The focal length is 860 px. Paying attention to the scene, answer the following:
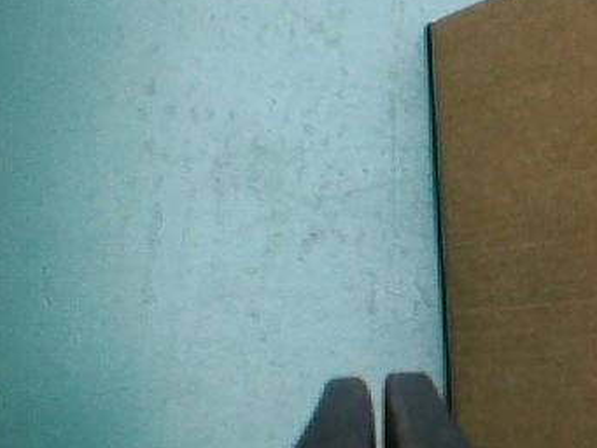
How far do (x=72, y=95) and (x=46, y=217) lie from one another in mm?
40

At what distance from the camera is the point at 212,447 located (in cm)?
27.4

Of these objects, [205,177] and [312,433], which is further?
[205,177]

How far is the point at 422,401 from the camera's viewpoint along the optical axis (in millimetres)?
106

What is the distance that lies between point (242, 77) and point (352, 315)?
0.294 feet

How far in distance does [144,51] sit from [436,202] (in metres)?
0.11

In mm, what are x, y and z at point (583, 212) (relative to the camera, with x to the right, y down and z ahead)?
(85, -3, 253)

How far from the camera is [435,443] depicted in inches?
3.73

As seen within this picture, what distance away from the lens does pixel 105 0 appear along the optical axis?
0.952 ft

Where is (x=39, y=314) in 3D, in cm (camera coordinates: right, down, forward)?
(-7.7, 2.7, 26.7)

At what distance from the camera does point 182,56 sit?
0.29 metres

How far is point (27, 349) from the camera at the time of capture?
264 millimetres

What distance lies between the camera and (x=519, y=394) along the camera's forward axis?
26.7cm

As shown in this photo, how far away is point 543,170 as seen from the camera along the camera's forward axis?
26.6 centimetres

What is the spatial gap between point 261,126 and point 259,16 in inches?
1.59

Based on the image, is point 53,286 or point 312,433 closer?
point 312,433

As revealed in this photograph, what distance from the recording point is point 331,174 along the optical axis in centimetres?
30.0

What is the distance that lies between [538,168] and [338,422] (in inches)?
7.31

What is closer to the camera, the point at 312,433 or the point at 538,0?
the point at 312,433

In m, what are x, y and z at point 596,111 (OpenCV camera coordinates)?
(0.089, -0.034, 0.253)

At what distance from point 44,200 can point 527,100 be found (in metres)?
0.15
